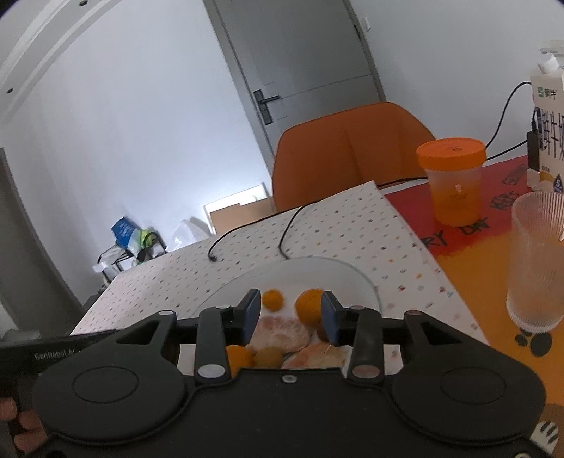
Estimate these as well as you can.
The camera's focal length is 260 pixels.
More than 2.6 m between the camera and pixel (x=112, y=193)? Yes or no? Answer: no
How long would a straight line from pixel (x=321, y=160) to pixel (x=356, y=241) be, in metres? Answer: About 0.39 m.
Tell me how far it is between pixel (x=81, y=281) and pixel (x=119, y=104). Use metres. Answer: That's roughly 1.93 m.
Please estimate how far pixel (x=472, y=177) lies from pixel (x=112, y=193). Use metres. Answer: 2.28 m
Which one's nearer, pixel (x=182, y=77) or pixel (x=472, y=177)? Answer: That's pixel (x=472, y=177).
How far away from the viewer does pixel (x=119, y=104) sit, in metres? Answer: The camera is 1.49 m from pixel (x=119, y=104).
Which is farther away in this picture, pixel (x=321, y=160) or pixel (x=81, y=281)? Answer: Looks like pixel (x=81, y=281).
